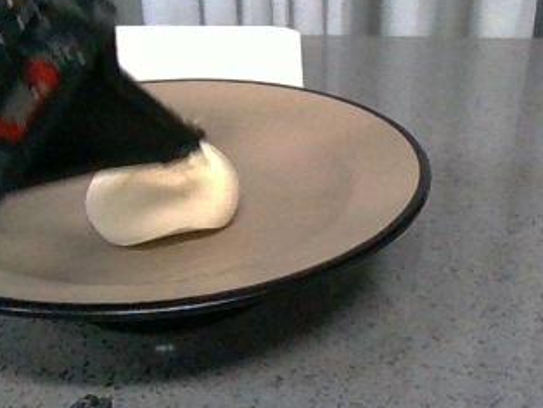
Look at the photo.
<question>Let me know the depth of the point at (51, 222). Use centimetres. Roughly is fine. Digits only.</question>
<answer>31</answer>
